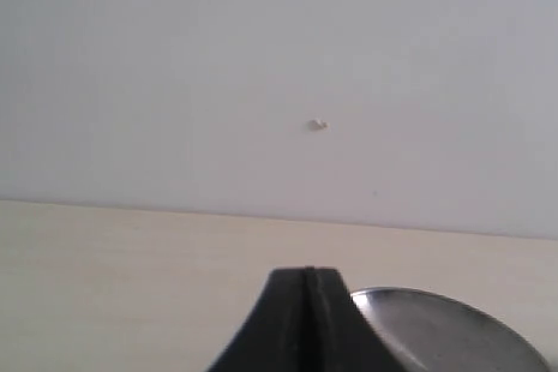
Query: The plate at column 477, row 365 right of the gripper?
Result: yes
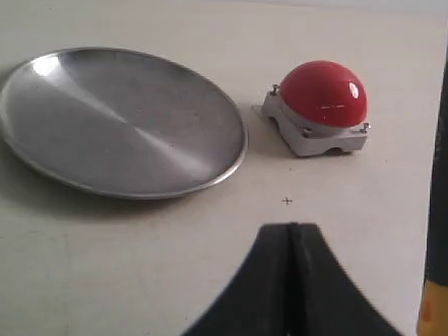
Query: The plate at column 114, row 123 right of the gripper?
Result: no
